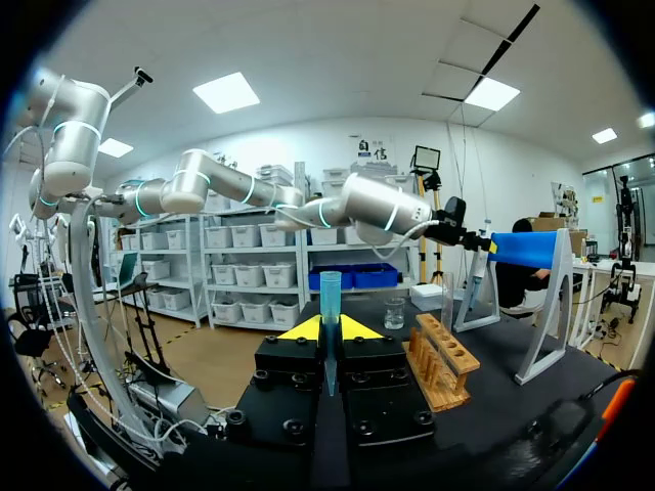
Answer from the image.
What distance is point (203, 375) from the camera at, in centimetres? ~122.2 centimetres
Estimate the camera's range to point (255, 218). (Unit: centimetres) ~258.0 centimetres
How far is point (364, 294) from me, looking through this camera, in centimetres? ~227.4 centimetres
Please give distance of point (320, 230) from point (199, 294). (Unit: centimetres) ~178.8 centimetres
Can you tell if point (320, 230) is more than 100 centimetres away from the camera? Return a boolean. true
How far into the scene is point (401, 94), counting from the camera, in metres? ~2.029 metres
